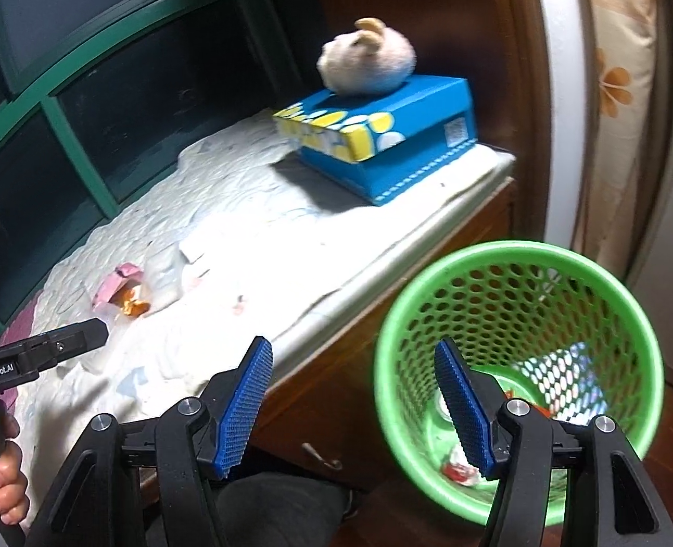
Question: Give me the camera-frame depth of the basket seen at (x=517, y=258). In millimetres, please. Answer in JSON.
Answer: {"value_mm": 299}

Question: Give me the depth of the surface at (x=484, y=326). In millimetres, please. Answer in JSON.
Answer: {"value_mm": 379}

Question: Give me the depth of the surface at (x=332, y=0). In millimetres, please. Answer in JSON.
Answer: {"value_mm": 351}

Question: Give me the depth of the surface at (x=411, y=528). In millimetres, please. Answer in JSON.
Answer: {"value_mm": 521}

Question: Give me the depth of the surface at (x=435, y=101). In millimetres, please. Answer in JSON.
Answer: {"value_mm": 270}

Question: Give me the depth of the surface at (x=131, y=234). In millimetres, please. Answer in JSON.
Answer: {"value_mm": 558}

